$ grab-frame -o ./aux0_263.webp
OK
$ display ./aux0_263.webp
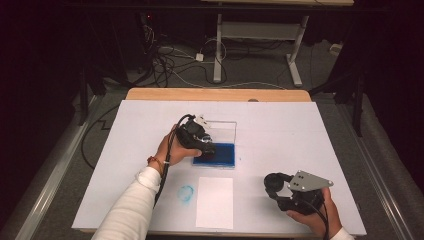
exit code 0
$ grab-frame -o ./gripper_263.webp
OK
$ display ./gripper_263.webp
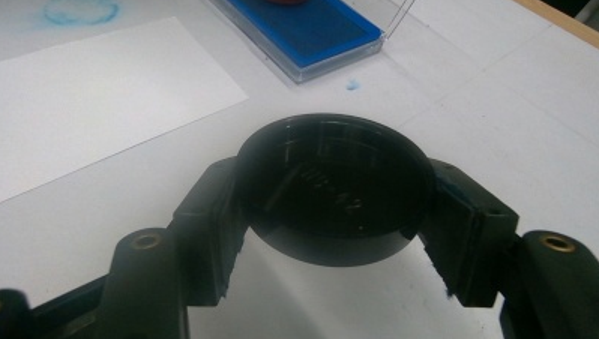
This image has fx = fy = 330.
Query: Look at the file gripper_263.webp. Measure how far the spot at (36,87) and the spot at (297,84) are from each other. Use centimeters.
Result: 16.0 centimeters.
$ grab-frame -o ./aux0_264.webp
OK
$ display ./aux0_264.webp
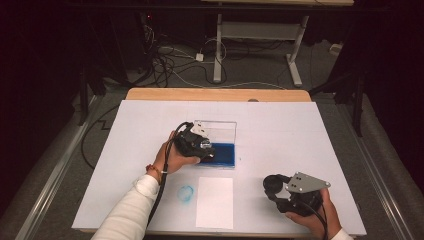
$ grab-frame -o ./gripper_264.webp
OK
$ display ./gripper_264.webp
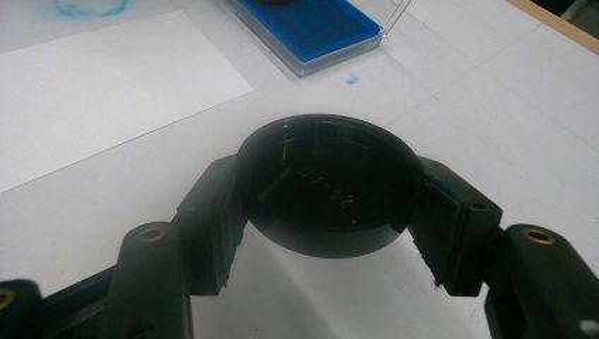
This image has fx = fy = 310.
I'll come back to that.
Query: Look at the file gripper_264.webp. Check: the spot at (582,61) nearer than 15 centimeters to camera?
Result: No.
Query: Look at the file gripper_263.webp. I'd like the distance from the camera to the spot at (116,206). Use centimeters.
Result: 16.0 centimeters.
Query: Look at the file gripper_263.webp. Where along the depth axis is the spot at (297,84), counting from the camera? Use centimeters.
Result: 23.0 centimeters.
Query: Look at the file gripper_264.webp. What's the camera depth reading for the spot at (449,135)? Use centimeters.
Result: 21.8 centimeters.
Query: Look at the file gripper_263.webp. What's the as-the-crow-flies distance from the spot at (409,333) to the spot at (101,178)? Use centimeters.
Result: 16.8 centimeters.
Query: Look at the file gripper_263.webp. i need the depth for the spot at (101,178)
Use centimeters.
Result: 16.8 centimeters.
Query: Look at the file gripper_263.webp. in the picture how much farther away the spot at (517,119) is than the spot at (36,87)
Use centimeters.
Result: 4.8 centimeters.
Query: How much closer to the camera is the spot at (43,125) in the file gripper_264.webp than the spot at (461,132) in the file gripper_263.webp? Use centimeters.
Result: 5.6 centimeters.
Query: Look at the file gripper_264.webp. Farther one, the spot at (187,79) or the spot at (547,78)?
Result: The spot at (547,78).
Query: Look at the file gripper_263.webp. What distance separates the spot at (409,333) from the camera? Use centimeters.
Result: 14.5 centimeters.
